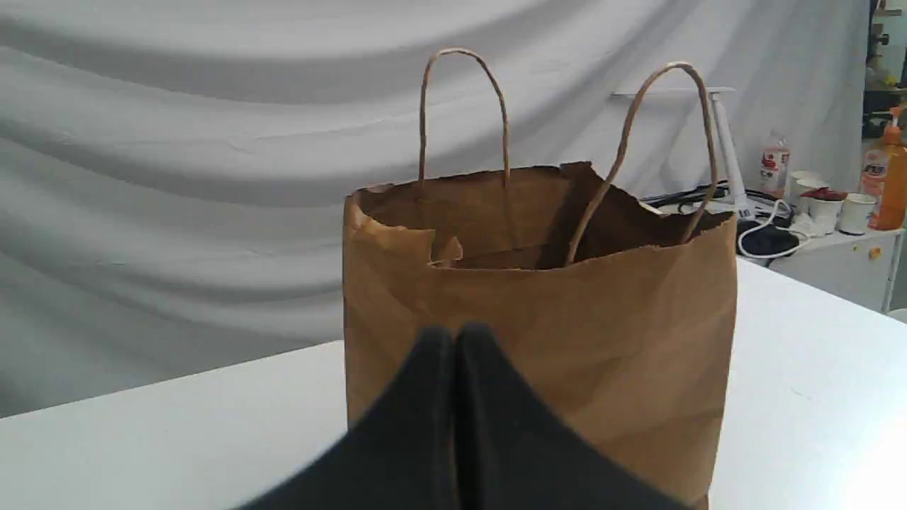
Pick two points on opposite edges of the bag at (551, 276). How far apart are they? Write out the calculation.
Actual size ~ 23.9 cm
Endpoints: (342, 263), (737, 289)
Size in the image = sqrt((737 - 342)**2 + (289 - 263)**2) = 396 px
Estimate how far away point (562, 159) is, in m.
1.53
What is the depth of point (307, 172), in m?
1.32
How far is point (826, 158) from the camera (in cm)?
186.4
